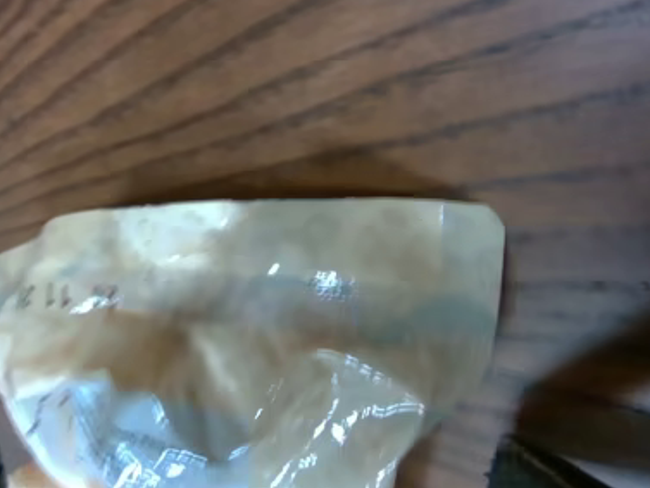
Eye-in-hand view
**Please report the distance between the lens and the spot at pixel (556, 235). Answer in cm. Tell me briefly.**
I'd say 8.5 centimeters.

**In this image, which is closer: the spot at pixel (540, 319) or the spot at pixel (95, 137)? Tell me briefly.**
The spot at pixel (540, 319).

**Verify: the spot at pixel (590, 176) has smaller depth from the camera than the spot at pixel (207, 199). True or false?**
true

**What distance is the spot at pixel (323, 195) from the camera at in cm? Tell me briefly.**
It's roughly 10.4 centimeters from the lens.

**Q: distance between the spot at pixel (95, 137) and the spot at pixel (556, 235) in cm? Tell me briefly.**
Straight line: 10.5 centimeters.

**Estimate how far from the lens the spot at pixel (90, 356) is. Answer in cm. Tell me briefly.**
11.9 centimeters or so.

